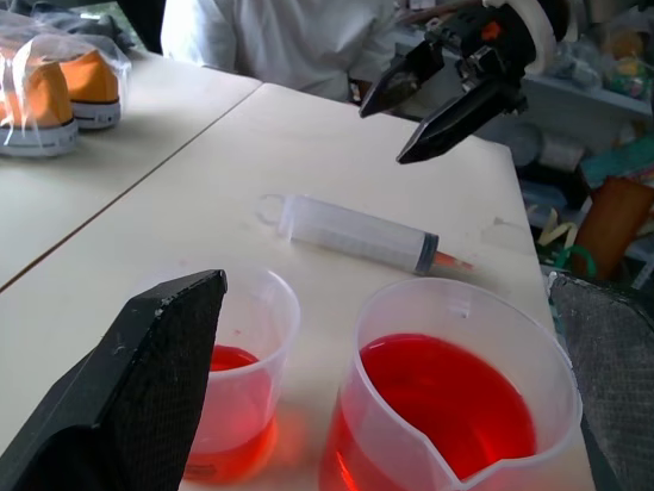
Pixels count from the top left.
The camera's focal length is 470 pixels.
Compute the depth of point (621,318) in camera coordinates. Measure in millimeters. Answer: Around 73mm.
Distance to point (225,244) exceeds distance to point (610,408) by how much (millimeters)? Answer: About 307mm.
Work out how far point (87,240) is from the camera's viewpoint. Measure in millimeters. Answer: 353mm, roughly.
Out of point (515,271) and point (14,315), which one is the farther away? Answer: My answer is point (515,271).
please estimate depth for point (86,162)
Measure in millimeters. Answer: 438mm or so.
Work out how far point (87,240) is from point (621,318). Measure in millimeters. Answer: The distance is about 359mm.
